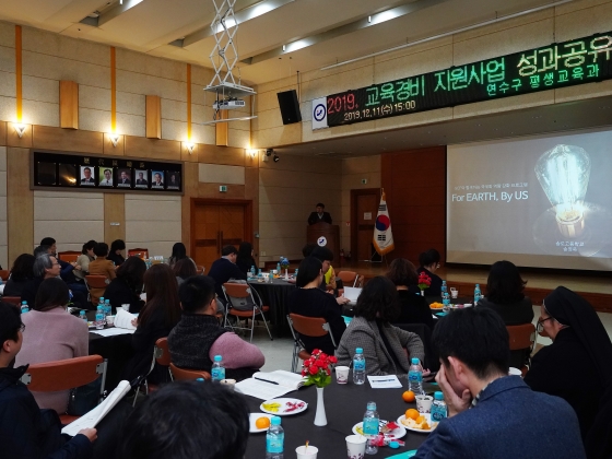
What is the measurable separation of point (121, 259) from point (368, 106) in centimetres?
570

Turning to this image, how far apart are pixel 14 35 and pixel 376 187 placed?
385 inches

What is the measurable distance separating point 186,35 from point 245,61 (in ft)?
5.65

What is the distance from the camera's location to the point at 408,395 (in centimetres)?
244

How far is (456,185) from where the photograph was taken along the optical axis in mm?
12642

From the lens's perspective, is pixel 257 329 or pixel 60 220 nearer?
pixel 257 329

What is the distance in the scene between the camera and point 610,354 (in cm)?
227

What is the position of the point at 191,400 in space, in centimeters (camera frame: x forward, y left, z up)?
(93, 21, -31)

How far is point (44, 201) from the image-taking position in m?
10.1

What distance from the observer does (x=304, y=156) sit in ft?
49.2

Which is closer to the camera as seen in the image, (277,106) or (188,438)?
(188,438)

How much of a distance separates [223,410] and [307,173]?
14351 mm

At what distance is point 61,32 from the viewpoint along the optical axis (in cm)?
1019

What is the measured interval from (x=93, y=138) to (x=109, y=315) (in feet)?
23.4

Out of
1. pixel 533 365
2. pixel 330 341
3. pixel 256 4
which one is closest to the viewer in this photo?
pixel 533 365

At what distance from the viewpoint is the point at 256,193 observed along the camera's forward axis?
45.2 ft

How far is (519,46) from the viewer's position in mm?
9072

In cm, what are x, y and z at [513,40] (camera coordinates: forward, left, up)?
(915, -366, 334)

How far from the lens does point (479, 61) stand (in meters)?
9.09

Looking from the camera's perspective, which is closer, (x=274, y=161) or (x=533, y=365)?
(x=533, y=365)

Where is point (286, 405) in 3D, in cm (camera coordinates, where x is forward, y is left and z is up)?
(236, 9, -81)

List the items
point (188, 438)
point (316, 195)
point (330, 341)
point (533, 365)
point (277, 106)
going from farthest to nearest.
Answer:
point (316, 195) → point (277, 106) → point (330, 341) → point (533, 365) → point (188, 438)

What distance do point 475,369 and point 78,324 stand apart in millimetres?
2632
